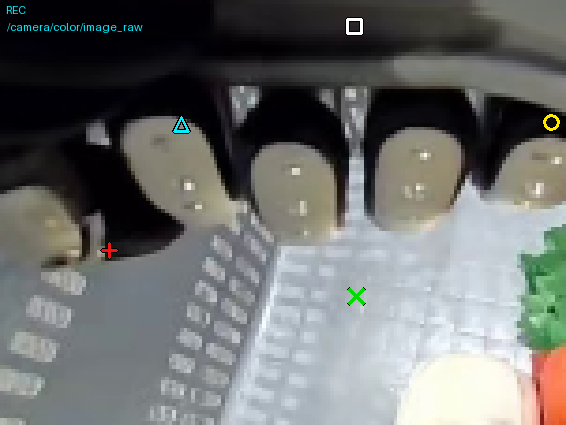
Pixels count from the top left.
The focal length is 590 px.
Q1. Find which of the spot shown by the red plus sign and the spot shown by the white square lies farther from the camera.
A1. spot shown by the red plus sign

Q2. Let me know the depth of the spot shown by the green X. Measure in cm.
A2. 37.3

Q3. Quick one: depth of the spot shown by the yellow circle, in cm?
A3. 7.3

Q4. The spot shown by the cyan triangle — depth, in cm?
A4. 7.4

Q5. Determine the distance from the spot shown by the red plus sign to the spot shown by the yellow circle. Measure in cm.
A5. 6.6

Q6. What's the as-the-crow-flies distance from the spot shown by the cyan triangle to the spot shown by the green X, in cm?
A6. 31.1

